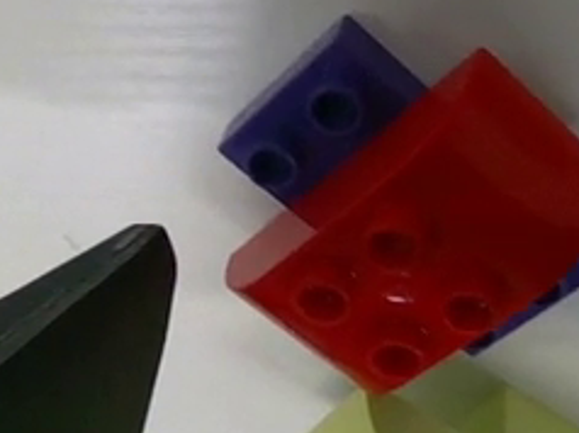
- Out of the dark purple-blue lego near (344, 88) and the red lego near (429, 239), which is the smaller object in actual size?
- the dark purple-blue lego
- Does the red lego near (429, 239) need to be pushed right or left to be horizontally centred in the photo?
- left
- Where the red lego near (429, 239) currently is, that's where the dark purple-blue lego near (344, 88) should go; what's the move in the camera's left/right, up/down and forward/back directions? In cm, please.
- right 1.3 centimetres / down 2.3 centimetres / back 0.6 centimetres
